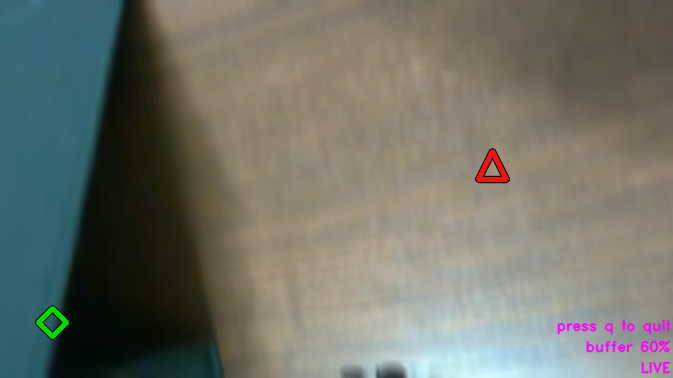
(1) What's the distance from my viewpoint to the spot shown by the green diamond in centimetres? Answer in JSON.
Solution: {"value_cm": 17}
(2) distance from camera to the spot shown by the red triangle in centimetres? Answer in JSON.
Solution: {"value_cm": 19}
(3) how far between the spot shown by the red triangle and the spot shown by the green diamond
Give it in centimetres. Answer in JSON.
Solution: {"value_cm": 15}
